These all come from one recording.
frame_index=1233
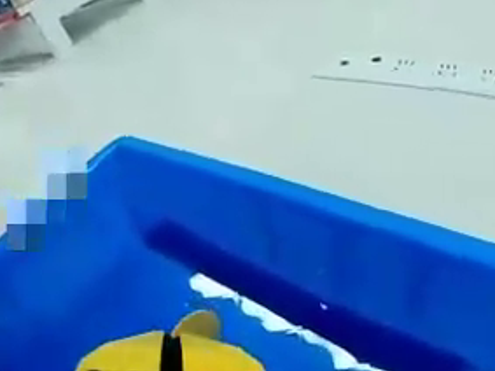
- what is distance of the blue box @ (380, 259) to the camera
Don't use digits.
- five inches
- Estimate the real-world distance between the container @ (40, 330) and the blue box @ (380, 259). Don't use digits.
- eight inches
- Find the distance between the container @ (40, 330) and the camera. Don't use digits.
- seven inches
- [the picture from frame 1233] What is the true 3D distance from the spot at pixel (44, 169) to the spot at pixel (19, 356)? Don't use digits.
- ten inches
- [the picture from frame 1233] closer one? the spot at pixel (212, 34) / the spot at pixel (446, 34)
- the spot at pixel (446, 34)
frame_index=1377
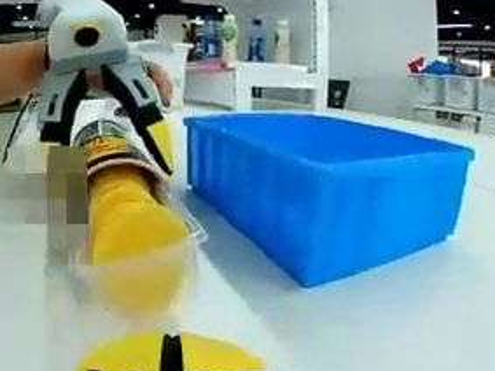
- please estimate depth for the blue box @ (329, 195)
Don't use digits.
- seven inches
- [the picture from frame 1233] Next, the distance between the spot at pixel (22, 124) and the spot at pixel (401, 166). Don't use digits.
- twenty-two inches
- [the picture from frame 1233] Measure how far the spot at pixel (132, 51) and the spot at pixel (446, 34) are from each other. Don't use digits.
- twenty inches
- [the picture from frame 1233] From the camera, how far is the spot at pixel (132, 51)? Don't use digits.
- twenty-three inches
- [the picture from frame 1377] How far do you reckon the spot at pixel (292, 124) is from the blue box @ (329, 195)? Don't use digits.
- ten inches
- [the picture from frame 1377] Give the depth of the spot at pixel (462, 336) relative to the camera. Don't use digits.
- six inches
